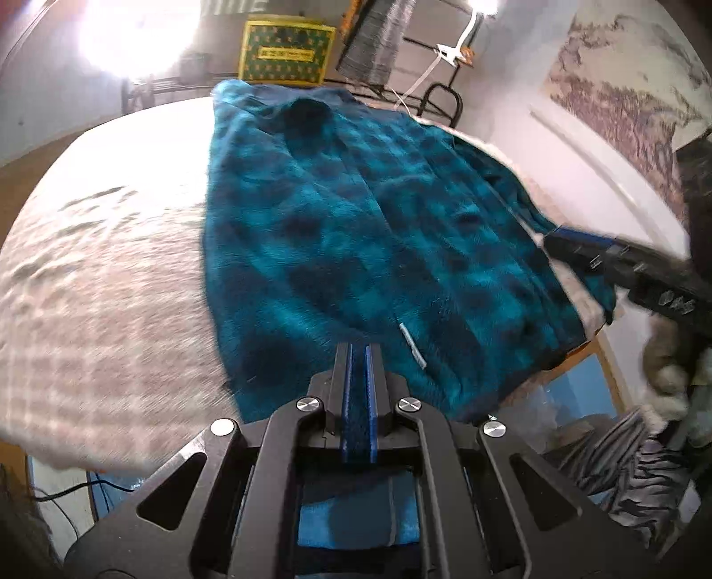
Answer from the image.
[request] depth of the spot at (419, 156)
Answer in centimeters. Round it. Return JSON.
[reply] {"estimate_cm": 40}
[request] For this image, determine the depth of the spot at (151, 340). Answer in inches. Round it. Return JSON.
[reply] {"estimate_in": 6}
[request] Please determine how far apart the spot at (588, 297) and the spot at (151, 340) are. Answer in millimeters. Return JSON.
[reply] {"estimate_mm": 590}
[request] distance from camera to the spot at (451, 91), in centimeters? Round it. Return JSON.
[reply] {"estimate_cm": 107}
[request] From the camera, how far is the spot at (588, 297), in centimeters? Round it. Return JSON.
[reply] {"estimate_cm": 35}
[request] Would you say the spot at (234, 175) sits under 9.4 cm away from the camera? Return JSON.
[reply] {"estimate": false}
